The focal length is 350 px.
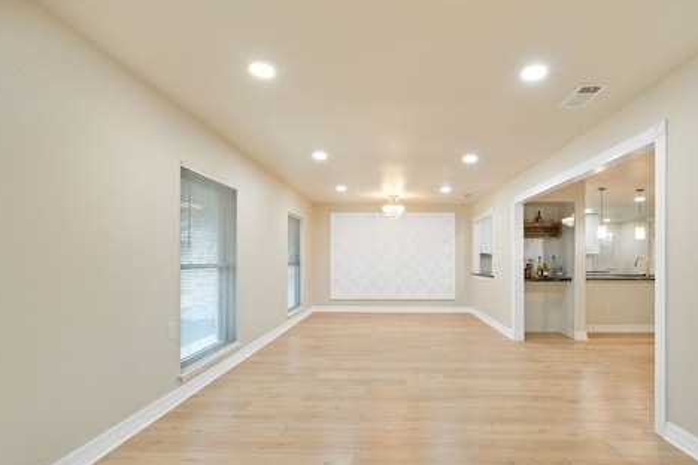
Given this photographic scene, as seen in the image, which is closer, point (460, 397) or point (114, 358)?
point (114, 358)

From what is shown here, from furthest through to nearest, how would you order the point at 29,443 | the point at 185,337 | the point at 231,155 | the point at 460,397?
1. the point at 231,155
2. the point at 185,337
3. the point at 460,397
4. the point at 29,443

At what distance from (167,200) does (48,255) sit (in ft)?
3.56

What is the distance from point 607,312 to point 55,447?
6854 mm

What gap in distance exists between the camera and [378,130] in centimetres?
351

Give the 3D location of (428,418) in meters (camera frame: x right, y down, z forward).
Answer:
(0.63, 1.44, 2.51)

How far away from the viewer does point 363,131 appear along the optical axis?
3.57 m

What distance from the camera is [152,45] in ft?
7.74

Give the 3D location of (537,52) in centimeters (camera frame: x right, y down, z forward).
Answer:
(116, -108, 207)

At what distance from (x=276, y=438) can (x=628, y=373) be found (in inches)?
144

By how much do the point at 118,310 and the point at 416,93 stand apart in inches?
102

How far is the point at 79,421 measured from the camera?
7.03 feet

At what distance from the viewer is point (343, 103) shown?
2940mm

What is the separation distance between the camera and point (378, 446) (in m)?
2.14

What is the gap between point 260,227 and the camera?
5.09 m

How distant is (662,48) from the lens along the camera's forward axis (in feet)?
6.28

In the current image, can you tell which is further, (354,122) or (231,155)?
(231,155)

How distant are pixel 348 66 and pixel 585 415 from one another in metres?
3.11

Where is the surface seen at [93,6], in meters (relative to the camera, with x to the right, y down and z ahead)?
(-1.25, -1.12, 2.07)

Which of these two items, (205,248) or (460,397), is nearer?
(460,397)

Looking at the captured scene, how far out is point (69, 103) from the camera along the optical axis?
2.24 meters

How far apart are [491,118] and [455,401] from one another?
99.6 inches

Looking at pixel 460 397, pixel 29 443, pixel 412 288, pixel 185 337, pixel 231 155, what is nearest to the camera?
pixel 29 443
